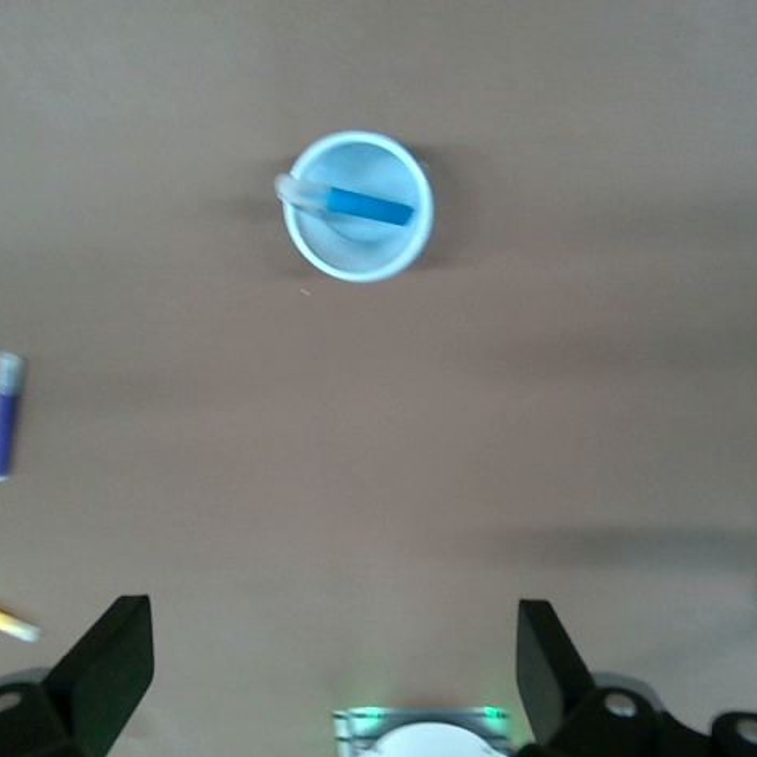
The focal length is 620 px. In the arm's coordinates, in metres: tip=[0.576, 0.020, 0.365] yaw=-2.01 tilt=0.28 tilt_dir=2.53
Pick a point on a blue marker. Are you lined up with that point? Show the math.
Blue marker: at (310, 196)
Spot straight below the gripper: (385, 289)
Gap right in the image ≈ -0.041 m
Gap up in the image ≈ 0.081 m
Image right, in the arm's axes = (cos(yaw), sin(yaw)) = (cos(-2.01), sin(-2.01)) = (-0.425, -0.905)
Image up, in the arm's axes = (-sin(yaw), cos(yaw)) = (0.905, -0.425)
Move = gap right × image right + gap up × image up = -0.041 × (-0.425, -0.905) + 0.081 × (0.905, -0.425) = (0.091, 0.003) m
Goal = tip + move = (0.576, 0.020) + (0.091, 0.003) = (0.667, 0.023) m
Distance to move = √(0.091² + 0.003²) = 0.091 m
Lined up (within 0.02 m)? 0.091 ≥ 0.02, so no
